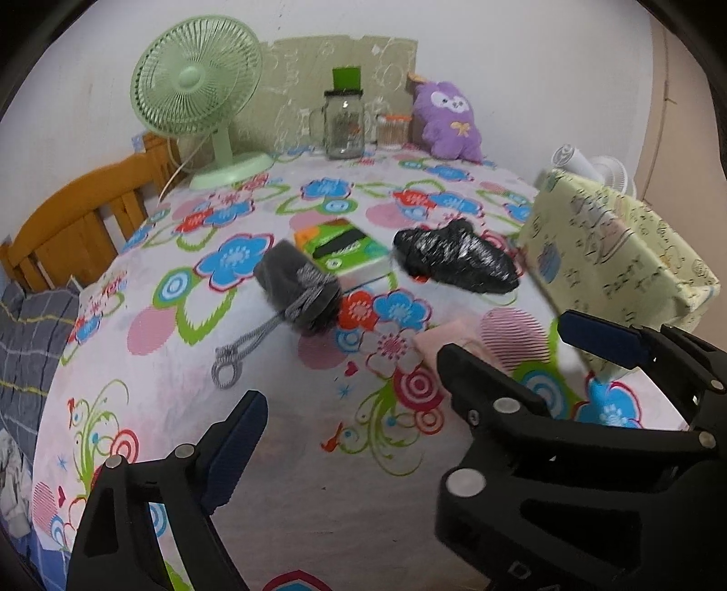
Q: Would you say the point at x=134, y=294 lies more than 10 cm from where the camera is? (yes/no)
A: Yes
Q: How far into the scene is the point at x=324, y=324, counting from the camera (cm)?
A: Its depth is about 18.9 cm.
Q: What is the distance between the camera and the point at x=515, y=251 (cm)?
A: About 25.7 cm from the camera.
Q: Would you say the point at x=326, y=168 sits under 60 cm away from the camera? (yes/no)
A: Yes
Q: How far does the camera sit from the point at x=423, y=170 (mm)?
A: Somewhere near 421 mm.
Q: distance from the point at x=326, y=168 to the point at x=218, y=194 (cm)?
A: Somewhere around 18.7 cm.
